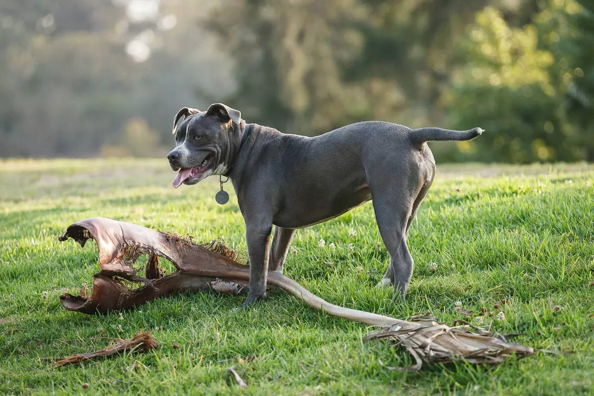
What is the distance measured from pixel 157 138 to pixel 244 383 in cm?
3743

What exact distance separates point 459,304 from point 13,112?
1513 inches

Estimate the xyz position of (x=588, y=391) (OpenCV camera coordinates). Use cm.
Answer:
(151, 100, 311)

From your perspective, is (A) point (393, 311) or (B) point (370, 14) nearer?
(A) point (393, 311)

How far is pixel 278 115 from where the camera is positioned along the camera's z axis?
31.3m

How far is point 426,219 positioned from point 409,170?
2.07 m

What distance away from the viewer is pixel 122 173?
16.4 meters

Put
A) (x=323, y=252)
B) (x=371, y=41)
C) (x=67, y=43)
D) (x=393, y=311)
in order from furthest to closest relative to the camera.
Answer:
(x=67, y=43), (x=371, y=41), (x=323, y=252), (x=393, y=311)

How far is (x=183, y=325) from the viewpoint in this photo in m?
4.61

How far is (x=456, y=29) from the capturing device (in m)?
28.9

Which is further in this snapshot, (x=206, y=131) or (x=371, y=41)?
(x=371, y=41)

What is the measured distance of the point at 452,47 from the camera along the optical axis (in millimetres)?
29609

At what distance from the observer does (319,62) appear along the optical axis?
3116cm

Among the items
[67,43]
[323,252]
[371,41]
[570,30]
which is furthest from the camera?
[67,43]

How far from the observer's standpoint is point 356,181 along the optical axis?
4680 mm

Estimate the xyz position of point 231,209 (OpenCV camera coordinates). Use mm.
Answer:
(-897, 159, 8211)

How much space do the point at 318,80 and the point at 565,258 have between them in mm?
27295

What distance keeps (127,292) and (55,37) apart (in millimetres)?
40816

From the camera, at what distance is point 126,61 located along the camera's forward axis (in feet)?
145

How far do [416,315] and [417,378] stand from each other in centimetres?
61

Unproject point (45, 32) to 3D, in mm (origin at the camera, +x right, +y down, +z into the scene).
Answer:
(-17120, -11250, 40906)

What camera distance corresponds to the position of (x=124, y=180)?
1444 cm

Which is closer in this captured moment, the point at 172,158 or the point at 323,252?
the point at 172,158
